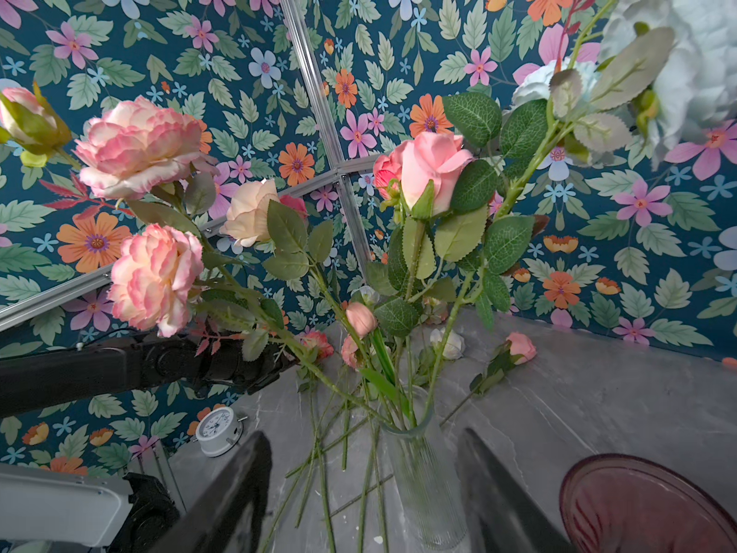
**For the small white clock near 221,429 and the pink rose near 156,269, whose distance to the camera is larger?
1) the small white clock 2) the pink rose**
1

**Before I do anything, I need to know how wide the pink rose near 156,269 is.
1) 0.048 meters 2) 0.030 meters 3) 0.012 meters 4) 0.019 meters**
1

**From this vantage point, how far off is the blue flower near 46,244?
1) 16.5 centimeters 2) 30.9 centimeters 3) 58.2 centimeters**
3

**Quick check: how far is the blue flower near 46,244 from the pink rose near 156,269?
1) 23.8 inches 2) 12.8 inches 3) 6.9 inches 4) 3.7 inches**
1

